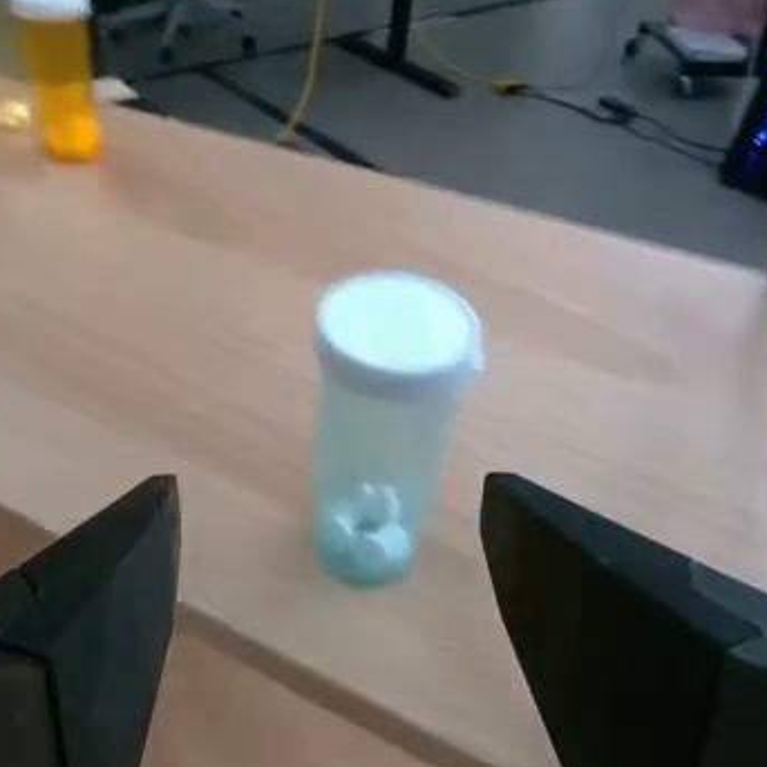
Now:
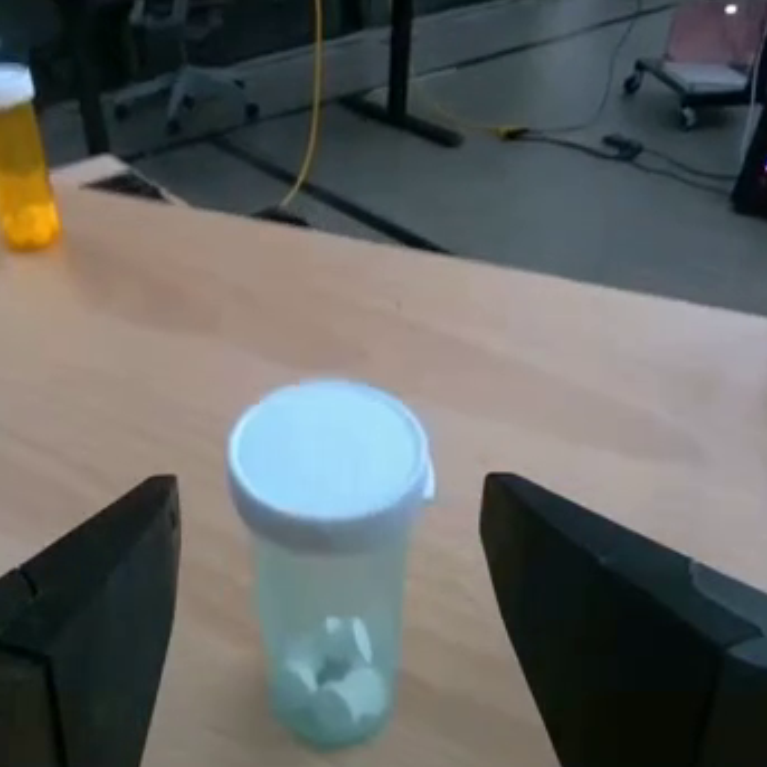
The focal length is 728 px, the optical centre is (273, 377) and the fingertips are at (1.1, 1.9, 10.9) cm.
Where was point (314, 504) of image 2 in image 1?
[385, 358]
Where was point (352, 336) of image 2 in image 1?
[371, 258]
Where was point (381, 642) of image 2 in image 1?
[410, 505]
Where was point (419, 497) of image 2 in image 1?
[470, 366]
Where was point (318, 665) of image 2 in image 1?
[357, 518]
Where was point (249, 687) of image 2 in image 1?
[294, 536]
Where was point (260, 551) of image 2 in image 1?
[331, 402]
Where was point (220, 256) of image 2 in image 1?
[254, 179]
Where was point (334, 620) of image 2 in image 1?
[369, 486]
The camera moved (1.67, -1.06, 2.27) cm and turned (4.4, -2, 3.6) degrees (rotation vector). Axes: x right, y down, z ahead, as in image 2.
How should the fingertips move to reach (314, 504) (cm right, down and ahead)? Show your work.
Same point in image 1: (385, 358)
Lens distortion: small
With the camera's turn undone = (385, 358) rotated by (-4.4, 2, -3.6) degrees = (412, 406)
Disparity in x = 412 - 314 = 98 px
Pixels from centre = 412 - 273 = 139 px
Depth = (focal length * move right - pixels from centre * move ahead) / disparity = (728 * 1.67 - 139 * 2.27) / 98 = (1215.76 - 315.53) / 98 = 900.23 / 98 = 9.2 cm
Right of the camera = (x - centre x) * depth / focal length = (314 - 273) * 9.2 / 728 = 0.5 cm
Down from the camera = (y - centre y) * depth / focal length = (504 - 377) * 9.2 / 728 = 1.6 cm
Offset = (right, down, depth) - fingertips = (0.5, 1.6, 9.2) - (1.1, 1.9, 10.9) = (-0.6, -0.3, -1.7) cm
Between the fingers? yes
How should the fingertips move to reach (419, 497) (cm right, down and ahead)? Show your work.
Same point in image 1: (470, 366)
Lens distortion: small
With the camera's turn undone = (470, 366) rotated by (-4.4, 2, -3.6) degrees = (498, 409)
Disparity in y = 409 - 497 = -88 px
Pixels from centre = 409 - 377 = 32 px
Depth = (focal length * move down - pixels from centre * move ahead) / disparity = (728 * (-1.06) - 32 * 2.27) / (-88) = (-771.68 - 72.64) / (-88) = -844.32 / (-88) = 9.6 cm
Right of the camera = (x - centre x) * depth / focal length = (419 - 273) * 9.6 / 728 = 1.9 cm
Down from the camera = (y - centre y) * depth / focal length = (497 - 377) * 9.6 / 728 = 1.6 cm
Offset = (right, down, depth) - fingertips = (1.9, 1.6, 9.6) - (1.1, 1.9, 10.9) = (0.8, -0.3, -1.3) cm
Between the fingers? yes
